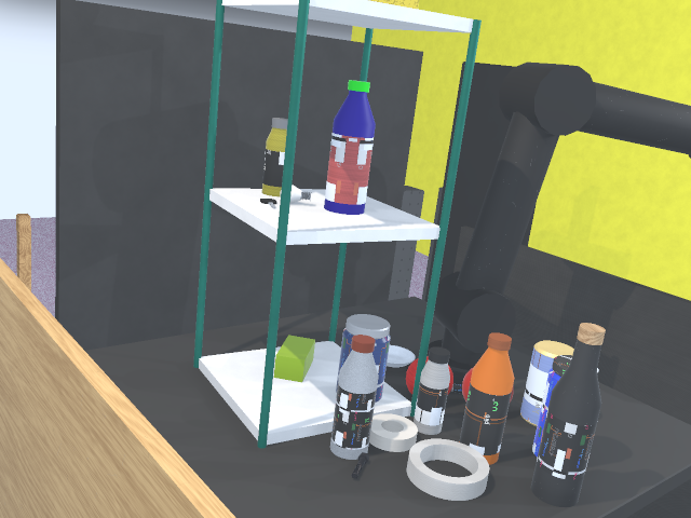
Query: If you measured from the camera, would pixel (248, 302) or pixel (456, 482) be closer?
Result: Pixel (456, 482).
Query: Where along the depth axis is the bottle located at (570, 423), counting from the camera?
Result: 0.839 m.
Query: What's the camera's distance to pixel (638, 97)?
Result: 1.137 m.
